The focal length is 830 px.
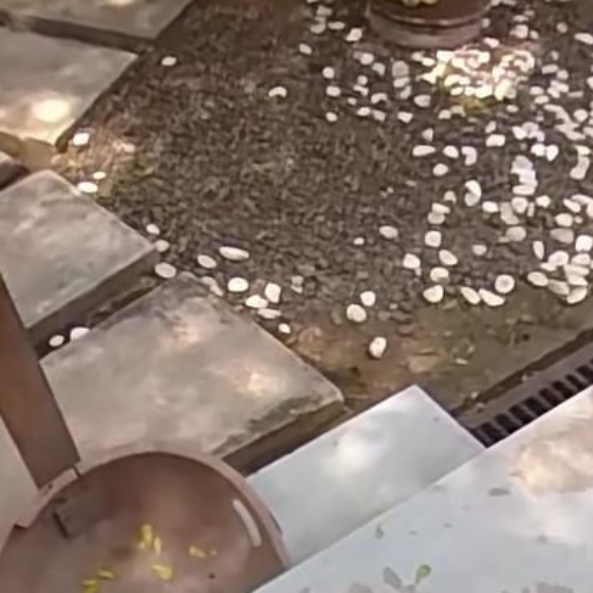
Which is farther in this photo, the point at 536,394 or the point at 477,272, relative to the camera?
the point at 477,272

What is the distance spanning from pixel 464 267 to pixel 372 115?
1.836ft

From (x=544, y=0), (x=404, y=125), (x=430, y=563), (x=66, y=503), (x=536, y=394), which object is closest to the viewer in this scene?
(x=430, y=563)

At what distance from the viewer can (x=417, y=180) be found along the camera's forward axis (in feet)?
6.576

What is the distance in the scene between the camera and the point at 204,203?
6.821 feet

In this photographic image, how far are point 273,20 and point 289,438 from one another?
4.588ft

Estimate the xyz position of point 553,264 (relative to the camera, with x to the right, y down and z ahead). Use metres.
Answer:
(0.562, -0.067, 1.840)

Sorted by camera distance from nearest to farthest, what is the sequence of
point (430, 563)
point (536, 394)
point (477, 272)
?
point (430, 563)
point (536, 394)
point (477, 272)

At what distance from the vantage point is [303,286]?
1886 mm

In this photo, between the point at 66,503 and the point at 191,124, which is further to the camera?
the point at 191,124

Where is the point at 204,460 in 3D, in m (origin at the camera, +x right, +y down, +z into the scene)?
(-0.147, 0.262, 1.314)

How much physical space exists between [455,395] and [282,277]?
1.683 ft

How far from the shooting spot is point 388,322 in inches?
71.59

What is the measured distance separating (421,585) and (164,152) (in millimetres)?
1403

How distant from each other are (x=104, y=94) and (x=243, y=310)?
85.6 cm

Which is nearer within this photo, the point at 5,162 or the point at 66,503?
the point at 66,503

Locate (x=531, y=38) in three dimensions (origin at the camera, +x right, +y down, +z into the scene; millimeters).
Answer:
(589, -644, 2152)

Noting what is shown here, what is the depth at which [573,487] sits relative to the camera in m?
1.218

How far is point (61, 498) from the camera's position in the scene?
1.261 metres

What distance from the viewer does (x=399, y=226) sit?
1.941 metres

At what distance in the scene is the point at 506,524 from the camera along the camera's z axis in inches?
46.55

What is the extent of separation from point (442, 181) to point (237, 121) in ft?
1.918

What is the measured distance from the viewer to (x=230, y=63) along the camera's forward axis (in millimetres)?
2328
